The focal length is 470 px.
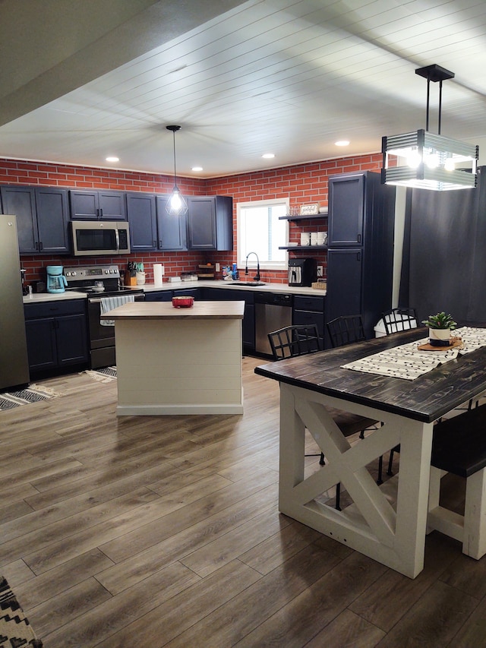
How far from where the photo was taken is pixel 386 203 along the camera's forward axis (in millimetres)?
5000

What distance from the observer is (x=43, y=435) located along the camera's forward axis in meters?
3.64

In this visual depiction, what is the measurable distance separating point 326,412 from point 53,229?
421 cm

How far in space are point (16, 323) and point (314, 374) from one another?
11.4ft

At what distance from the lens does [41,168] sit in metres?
5.58

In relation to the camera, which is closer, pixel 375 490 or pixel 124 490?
pixel 375 490

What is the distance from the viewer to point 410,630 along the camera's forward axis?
176 cm

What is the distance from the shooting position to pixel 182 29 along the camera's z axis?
1.71 m

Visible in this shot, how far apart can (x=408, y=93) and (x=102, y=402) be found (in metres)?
3.53

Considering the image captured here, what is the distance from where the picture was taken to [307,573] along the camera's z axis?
2.08 meters

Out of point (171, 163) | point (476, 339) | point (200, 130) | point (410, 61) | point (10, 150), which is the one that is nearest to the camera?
point (410, 61)

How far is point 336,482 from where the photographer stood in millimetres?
2287

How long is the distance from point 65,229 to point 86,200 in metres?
0.44

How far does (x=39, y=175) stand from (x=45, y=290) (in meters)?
1.36

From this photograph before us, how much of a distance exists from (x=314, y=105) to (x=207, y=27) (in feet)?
4.83

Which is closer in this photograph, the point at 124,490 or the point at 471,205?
the point at 124,490

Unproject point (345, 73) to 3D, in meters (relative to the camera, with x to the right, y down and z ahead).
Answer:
(0.60, -1.47, 2.78)

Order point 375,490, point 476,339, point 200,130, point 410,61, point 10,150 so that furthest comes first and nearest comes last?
1. point 10,150
2. point 200,130
3. point 476,339
4. point 410,61
5. point 375,490

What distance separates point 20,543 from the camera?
91.2 inches

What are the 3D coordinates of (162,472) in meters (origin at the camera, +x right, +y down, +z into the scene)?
(-0.51, 0.94, 3.01)

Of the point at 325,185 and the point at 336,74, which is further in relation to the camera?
the point at 325,185

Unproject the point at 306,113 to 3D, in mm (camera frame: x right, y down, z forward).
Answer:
(489, -1621, 3656)

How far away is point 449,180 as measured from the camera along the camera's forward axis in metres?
2.71
